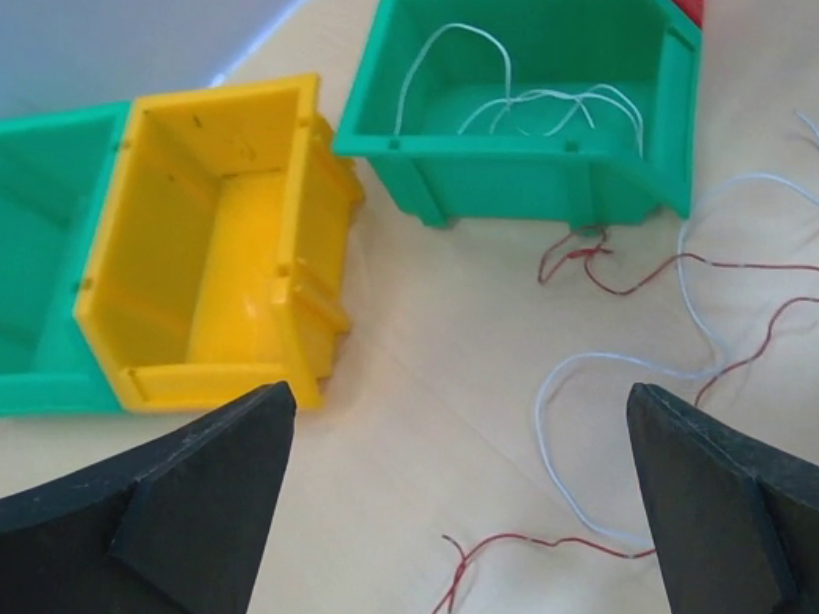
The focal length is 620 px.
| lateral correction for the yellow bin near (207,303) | left by 16.9 cm |
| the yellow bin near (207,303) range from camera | 39.1 cm |
